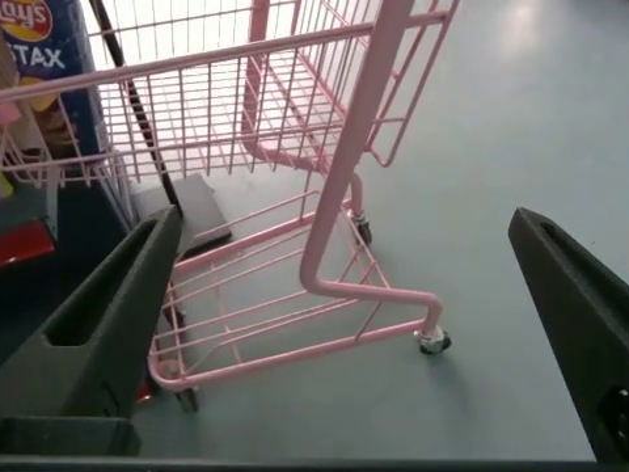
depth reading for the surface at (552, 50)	2004 millimetres
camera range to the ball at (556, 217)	Not in this picture
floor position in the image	(575, 144)
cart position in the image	(346, 171)
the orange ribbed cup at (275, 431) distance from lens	Not in the image
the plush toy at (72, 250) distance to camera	No plush toy visible
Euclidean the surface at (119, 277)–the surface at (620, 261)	1471 millimetres
